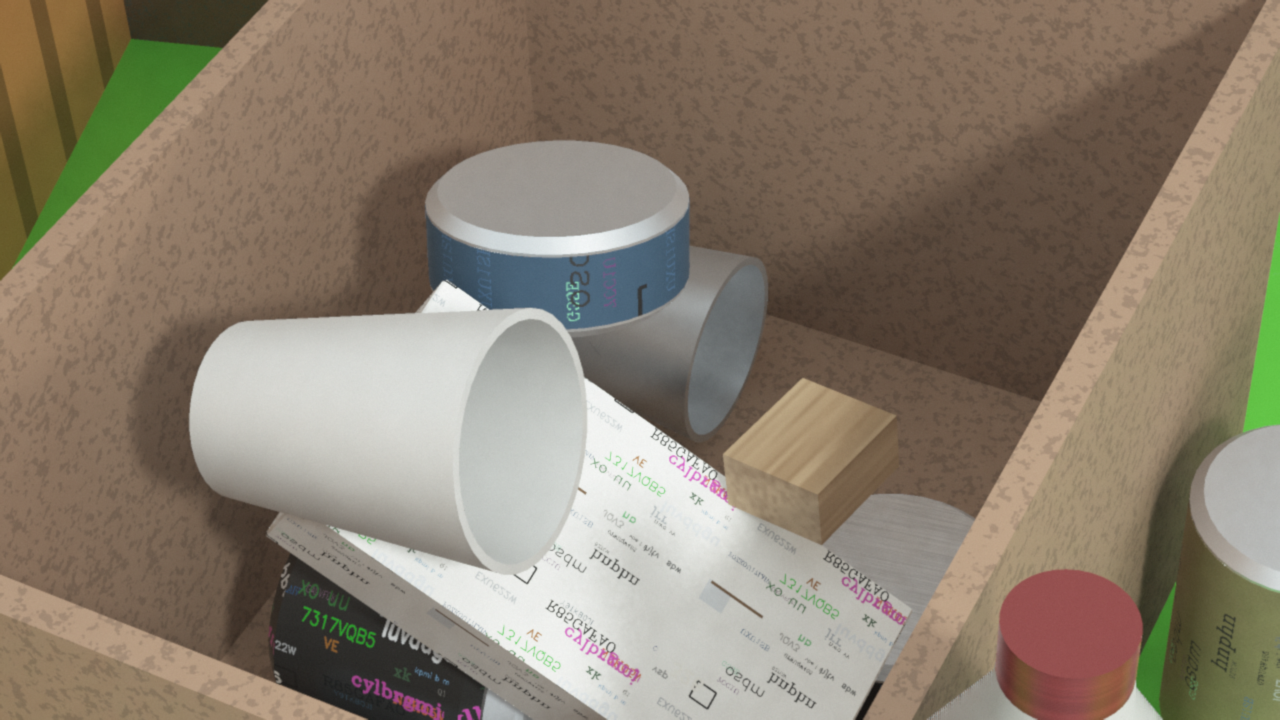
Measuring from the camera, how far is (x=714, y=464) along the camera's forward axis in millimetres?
1055

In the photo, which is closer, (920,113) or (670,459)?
(670,459)

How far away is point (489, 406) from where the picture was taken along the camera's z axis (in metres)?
0.835

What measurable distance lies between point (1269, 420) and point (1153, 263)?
0.913ft

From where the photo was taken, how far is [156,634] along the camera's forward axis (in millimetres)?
947

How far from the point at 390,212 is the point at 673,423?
0.129m

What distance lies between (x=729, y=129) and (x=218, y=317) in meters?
0.229

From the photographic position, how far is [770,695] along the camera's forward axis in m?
0.876

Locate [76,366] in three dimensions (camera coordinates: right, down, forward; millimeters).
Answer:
(-169, 2, 850)

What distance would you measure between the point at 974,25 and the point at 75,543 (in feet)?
1.141

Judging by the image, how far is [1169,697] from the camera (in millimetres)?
947

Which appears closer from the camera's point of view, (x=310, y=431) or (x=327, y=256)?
(x=310, y=431)

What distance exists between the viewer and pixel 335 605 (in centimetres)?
91.4

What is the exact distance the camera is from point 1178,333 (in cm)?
86.7

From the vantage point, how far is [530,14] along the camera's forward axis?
3.490 ft

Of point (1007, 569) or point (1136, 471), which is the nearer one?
point (1007, 569)

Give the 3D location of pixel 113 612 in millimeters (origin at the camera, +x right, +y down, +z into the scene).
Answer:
(-170, 82, 916)
